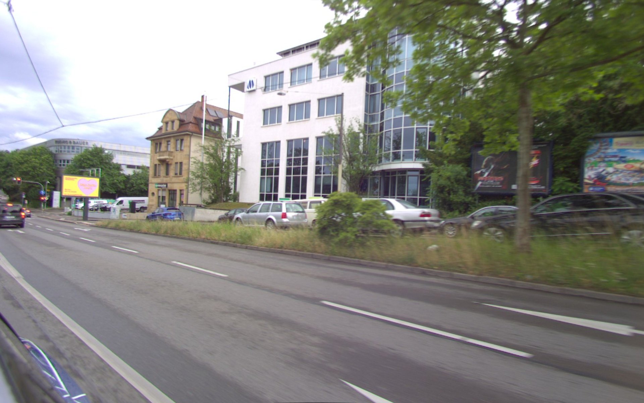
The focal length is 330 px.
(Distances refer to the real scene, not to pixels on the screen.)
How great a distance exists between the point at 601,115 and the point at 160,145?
49.5 meters

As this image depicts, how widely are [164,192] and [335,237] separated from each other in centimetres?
4292

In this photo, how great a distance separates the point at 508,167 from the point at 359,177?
1032 cm

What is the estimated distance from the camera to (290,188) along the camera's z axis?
3212cm

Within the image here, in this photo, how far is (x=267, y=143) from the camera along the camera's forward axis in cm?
3426

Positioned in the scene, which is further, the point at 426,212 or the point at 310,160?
the point at 310,160

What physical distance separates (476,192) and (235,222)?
13.2 metres

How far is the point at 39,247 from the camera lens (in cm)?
1431

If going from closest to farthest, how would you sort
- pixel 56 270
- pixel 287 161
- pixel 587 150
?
1. pixel 56 270
2. pixel 587 150
3. pixel 287 161

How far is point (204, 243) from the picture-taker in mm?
15495

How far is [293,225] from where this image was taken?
40.7 feet

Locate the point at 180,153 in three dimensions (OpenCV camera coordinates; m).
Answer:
(-18.52, -6.10, 45.43)

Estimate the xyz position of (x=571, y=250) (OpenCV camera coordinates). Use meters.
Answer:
(5.33, 1.02, 7.01)

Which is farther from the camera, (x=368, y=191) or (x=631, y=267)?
(x=368, y=191)

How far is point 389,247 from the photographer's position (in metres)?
9.60

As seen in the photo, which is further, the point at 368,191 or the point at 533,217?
the point at 368,191

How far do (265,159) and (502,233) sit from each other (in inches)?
1175

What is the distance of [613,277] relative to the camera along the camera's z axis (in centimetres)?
597

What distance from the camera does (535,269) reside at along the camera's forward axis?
6803 mm

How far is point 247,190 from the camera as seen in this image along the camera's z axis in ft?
117

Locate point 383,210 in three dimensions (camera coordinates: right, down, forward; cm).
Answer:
(199, 28, 1008)

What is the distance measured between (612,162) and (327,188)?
2164 cm

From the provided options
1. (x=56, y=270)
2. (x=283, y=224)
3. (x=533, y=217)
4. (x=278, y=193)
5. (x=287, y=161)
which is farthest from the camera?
(x=278, y=193)
